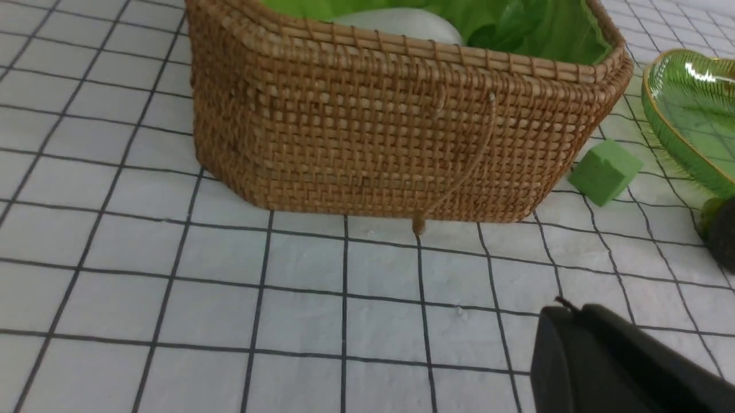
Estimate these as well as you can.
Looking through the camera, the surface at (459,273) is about 332 millimeters away.
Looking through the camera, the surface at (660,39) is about 642 millimeters away.
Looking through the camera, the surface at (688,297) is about 362 millimeters away.
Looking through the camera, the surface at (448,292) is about 321 millimeters away.
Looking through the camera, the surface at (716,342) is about 340 millimeters away.
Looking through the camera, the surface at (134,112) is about 365 millimeters away.
